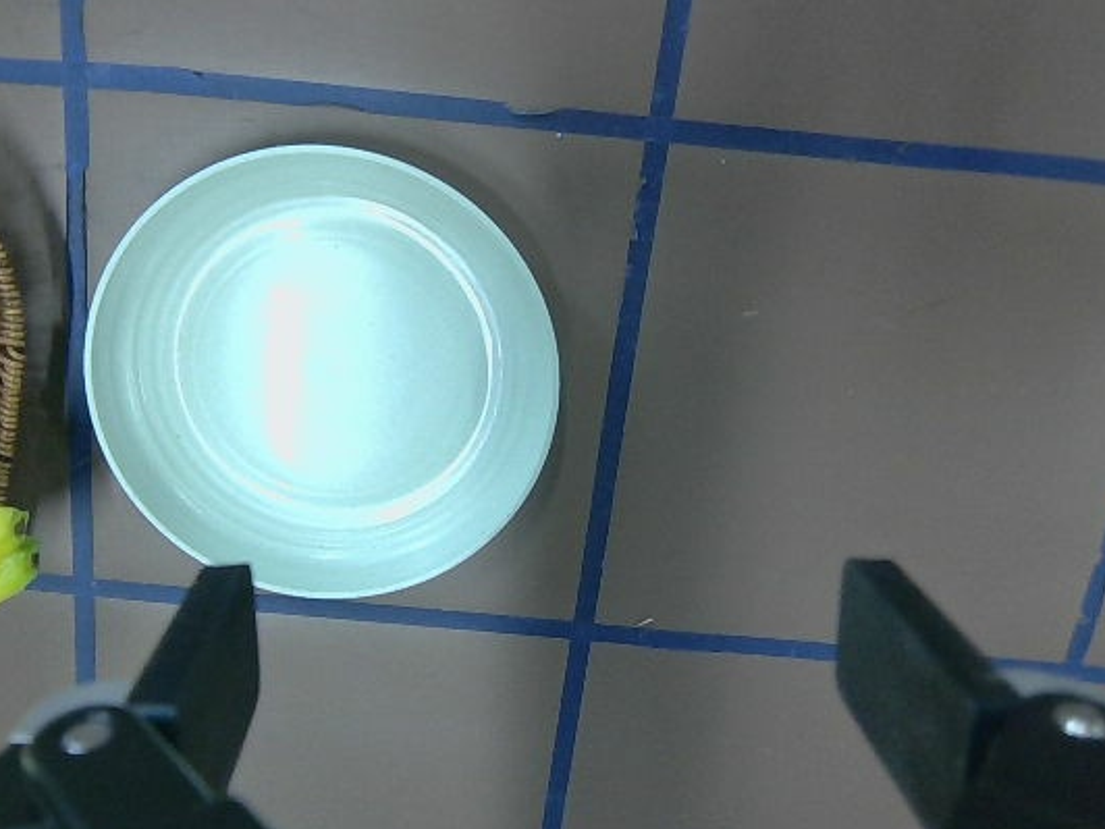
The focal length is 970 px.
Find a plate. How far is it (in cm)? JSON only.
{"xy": [322, 370], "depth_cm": 42.3}
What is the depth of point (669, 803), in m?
0.497
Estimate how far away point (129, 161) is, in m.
0.405
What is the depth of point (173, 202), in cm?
38.7
